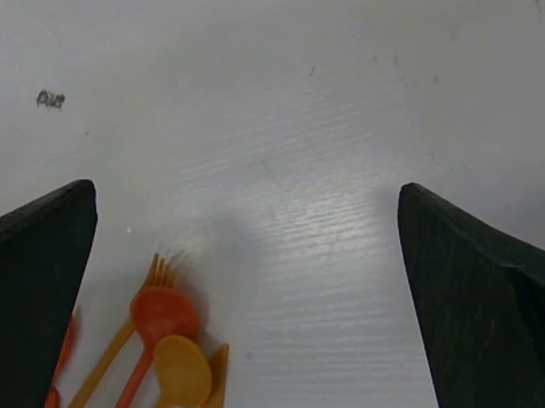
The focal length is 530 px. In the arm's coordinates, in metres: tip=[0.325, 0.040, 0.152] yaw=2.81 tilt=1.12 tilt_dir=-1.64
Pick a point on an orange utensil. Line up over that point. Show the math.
Orange utensil: at (162, 311)
Going straight down, the gripper lands at: (380, 208)
Offset right in the image ≈ -0.126 m
Offset up in the image ≈ -0.059 m
Image right, in the arm's axes = (cos(yaw), sin(yaw)) = (cos(2.81), sin(2.81)) = (-0.946, 0.326)
Image up, in the arm's axes = (-sin(yaw), cos(yaw)) = (-0.326, -0.946)
Move = offset right × image right + offset up × image up = -0.126 × (-0.946, 0.326) + (-0.059) × (-0.326, -0.946) = (0.138, 0.015) m
New position = tip + move = (0.325, 0.040) + (0.138, 0.015) = (0.463, 0.055) m
Distance to move = √(0.138² + 0.015²) = 0.139 m
Already lined up (within 0.02 m)? 0.139 ≥ 0.02, so no
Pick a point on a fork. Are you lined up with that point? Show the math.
Fork: at (162, 277)
Going straight down, the gripper lands at: (380, 208)
Offset right in the image ≈ -0.133 m
Offset up in the image ≈ -0.041 m
Image right, in the arm's axes = (cos(yaw), sin(yaw)) = (cos(2.81), sin(2.81)) = (-0.946, 0.326)
Image up, in the arm's axes = (-sin(yaw), cos(yaw)) = (-0.326, -0.946)
Move = offset right × image right + offset up × image up = -0.133 × (-0.946, 0.326) + (-0.041) × (-0.326, -0.946) = (0.139, -0.005) m
New position = tip + move = (0.325, 0.040) + (0.139, -0.005) = (0.464, 0.035) m
Distance to move = √(0.139² + (-0.005)²) = 0.139 m
Lined up (within 0.02 m)? 0.139 ≥ 0.02, so no
